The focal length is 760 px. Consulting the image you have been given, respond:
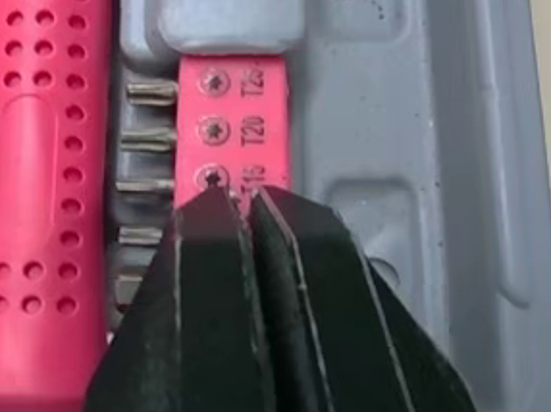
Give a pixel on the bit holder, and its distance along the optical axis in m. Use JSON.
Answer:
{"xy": [224, 118], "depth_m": 0.108}

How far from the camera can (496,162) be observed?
0.10 meters

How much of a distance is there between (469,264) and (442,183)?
0.054 ft

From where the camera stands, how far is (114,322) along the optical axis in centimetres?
10.9

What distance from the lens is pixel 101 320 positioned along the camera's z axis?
10.4 centimetres

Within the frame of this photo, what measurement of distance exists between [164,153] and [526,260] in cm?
5.3

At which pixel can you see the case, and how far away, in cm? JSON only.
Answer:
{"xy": [432, 20], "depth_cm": 12.6}

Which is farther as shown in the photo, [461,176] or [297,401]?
[461,176]

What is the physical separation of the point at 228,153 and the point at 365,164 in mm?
27

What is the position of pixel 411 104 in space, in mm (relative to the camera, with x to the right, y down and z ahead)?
(22, -17, 126)

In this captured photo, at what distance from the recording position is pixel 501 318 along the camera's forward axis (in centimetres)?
10.1

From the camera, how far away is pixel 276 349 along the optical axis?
0.07 m

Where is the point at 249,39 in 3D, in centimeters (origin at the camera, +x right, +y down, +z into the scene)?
(-0.4, -2.4, 10.8)

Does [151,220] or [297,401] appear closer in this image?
[297,401]

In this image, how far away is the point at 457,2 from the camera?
116 millimetres

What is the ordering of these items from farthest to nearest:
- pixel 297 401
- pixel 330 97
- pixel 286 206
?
1. pixel 330 97
2. pixel 286 206
3. pixel 297 401

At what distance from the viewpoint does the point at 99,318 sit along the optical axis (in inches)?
4.09

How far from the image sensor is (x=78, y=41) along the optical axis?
108 mm
